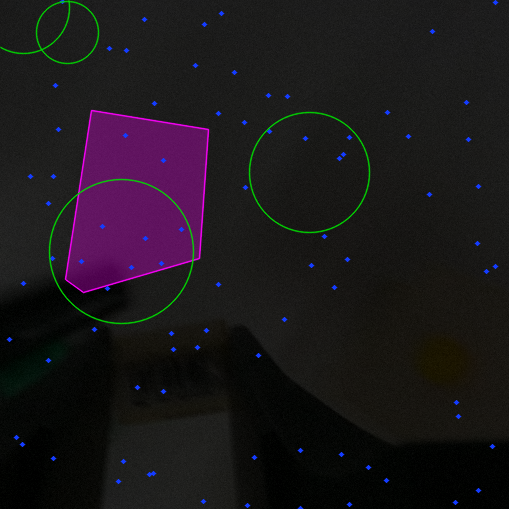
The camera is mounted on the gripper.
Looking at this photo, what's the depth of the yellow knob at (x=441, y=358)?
0.222 m
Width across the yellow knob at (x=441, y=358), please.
0.020 m
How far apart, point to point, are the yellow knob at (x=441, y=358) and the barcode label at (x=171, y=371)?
0.131 m
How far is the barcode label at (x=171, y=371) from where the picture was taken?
0.141 m
